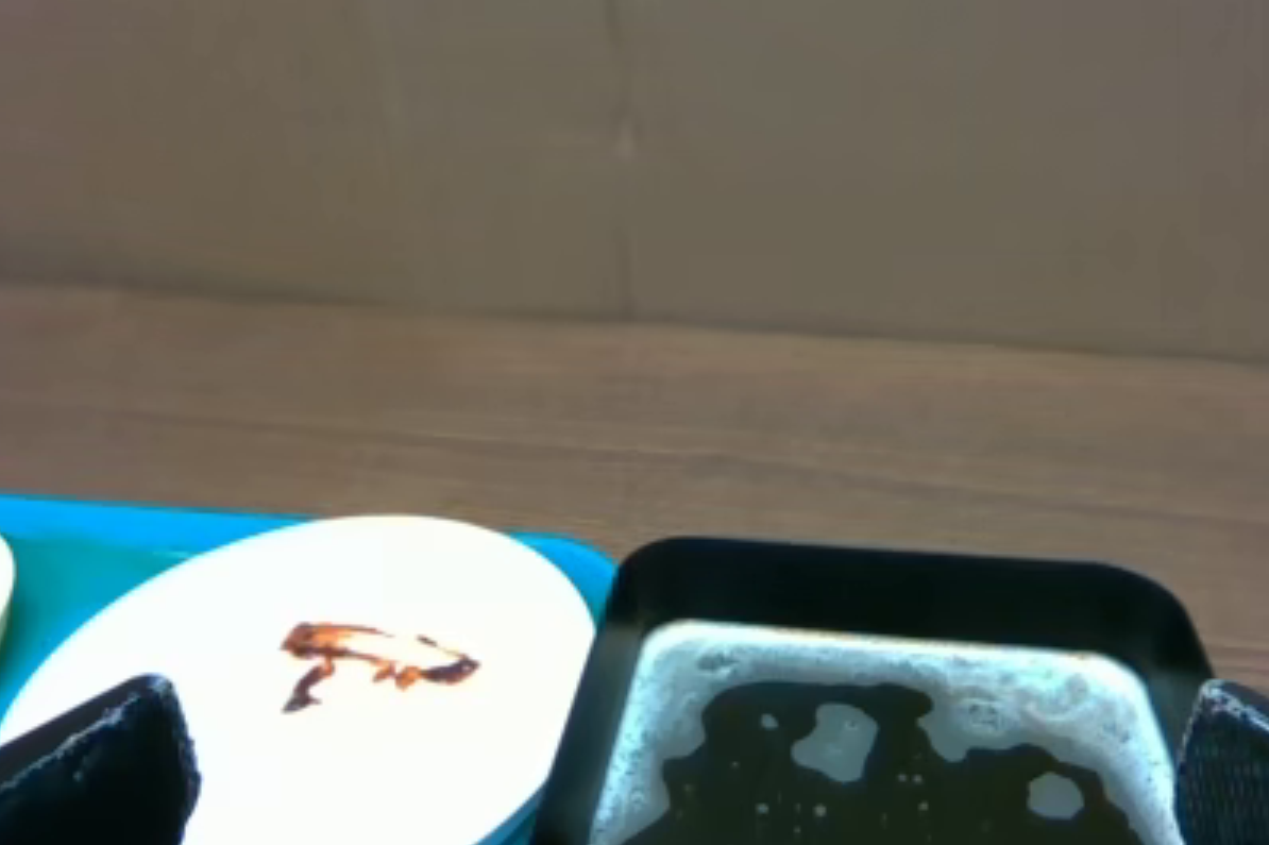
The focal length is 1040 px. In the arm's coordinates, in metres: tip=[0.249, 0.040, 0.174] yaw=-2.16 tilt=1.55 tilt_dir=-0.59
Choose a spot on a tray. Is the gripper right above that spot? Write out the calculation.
Tray: pixel (90, 546)
Spot straight below the gripper: below the picture
Error right in the picture ≈ -0.256 m
Error up in the picture ≈ 0.290 m
Picture right, in the arm's axes = (cos(yaw), sin(yaw)) = (cos(-2.16), sin(-2.16)) = (-0.556, -0.831)
Picture up, in the arm's axes = (-sin(yaw), cos(yaw)) = (0.831, -0.556)
Move = error right * picture right + error up * picture up = -0.256 * (-0.556, -0.831) + 0.290 * (0.831, -0.556) = (0.383, 0.051) m
New position = tip + move = (0.249, 0.040) + (0.383, 0.051) = (0.632, 0.091) m
Length of the move = sqrt(0.383^2 + 0.051^2) = 0.386 m
Lined up (within 0.02 m)? 0.386 >= 0.02, so no
